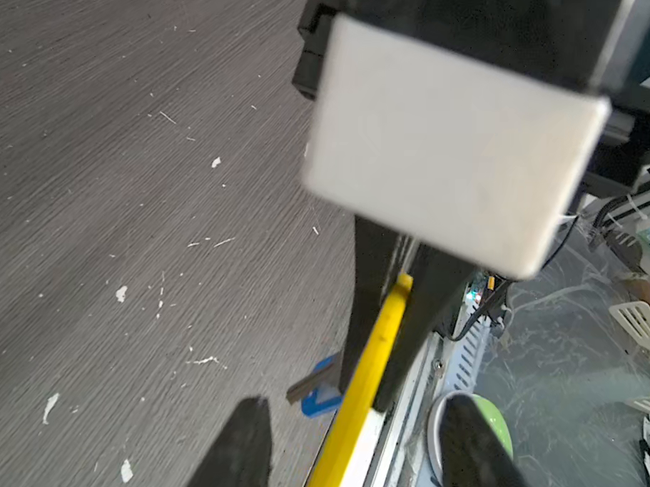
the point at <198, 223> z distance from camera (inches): 16.4
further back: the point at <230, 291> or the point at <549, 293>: point at <549, 293>
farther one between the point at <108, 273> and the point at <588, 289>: point at <588, 289>
